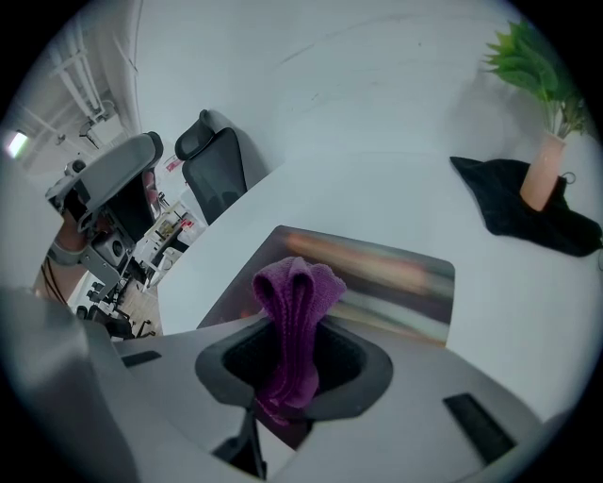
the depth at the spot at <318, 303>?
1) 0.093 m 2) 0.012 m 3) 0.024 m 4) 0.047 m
1
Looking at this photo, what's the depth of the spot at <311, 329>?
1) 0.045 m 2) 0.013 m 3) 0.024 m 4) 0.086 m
4
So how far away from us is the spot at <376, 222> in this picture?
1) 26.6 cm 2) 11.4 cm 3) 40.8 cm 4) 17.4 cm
4
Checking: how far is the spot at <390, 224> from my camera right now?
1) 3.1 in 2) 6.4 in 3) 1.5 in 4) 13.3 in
2
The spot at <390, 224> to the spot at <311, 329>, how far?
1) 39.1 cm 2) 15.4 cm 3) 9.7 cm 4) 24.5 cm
2
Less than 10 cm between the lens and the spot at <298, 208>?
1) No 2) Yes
1
